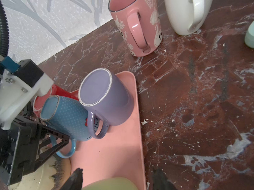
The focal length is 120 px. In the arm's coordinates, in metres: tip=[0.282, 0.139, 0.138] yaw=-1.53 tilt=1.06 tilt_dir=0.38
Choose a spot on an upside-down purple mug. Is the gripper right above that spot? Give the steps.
Upside-down purple mug: pixel (104, 97)
Going straight down, the gripper lands at: (154, 174)
Error right in the picture ≈ -0.040 m
Error up in the picture ≈ 0.102 m
Picture right, in the arm's axes = (cos(yaw), sin(yaw)) = (cos(-1.53), sin(-1.53)) = (0.041, -0.999)
Picture up, in the arm's axes = (-sin(yaw), cos(yaw)) = (0.999, 0.041)
Move = error right × picture right + error up × picture up = -0.040 × (0.041, -0.999) + 0.102 × (0.999, 0.041) = (0.100, 0.044) m
Target = tip + move = (0.282, 0.139) + (0.100, 0.044) = (0.382, 0.183) m
Distance to move = √(0.100² + 0.044²) = 0.109 m
Lined up (within 0.02 m)? 0.109 ≥ 0.02, so no
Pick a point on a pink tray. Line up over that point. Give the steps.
Pink tray: pixel (112, 146)
Going straight down, the gripper lands at: (154, 174)
Error right in the picture ≈ -0.079 m
Error up in the picture ≈ 0.049 m
Picture right, in the arm's axes = (cos(yaw), sin(yaw)) = (cos(-1.53), sin(-1.53)) = (0.041, -0.999)
Picture up, in the arm's axes = (-sin(yaw), cos(yaw)) = (0.999, 0.041)
Move = error right × picture right + error up × picture up = -0.079 × (0.041, -0.999) + 0.049 × (0.999, 0.041) = (0.046, 0.081) m
Target = tip + move = (0.282, 0.139) + (0.046, 0.081) = (0.328, 0.220) m
Distance to move = √(0.046² + 0.081²) = 0.093 m
Lined up before moving (within 0.02 m)? 0.093 ≥ 0.02, so no
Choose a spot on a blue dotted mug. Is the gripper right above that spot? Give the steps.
Blue dotted mug: pixel (69, 119)
Going straight down, the gripper lands at: (154, 174)
Error right in the picture ≈ -0.127 m
Error up in the picture ≈ 0.087 m
Picture right, in the arm's axes = (cos(yaw), sin(yaw)) = (cos(-1.53), sin(-1.53)) = (0.041, -0.999)
Picture up, in the arm's axes = (-sin(yaw), cos(yaw)) = (0.999, 0.041)
Move = error right × picture right + error up × picture up = -0.127 × (0.041, -0.999) + 0.087 × (0.999, 0.041) = (0.082, 0.130) m
Target = tip + move = (0.282, 0.139) + (0.082, 0.130) = (0.364, 0.269) m
Distance to move = √(0.082² + 0.130²) = 0.154 m
Lined up (within 0.02 m)? 0.154 ≥ 0.02, so no
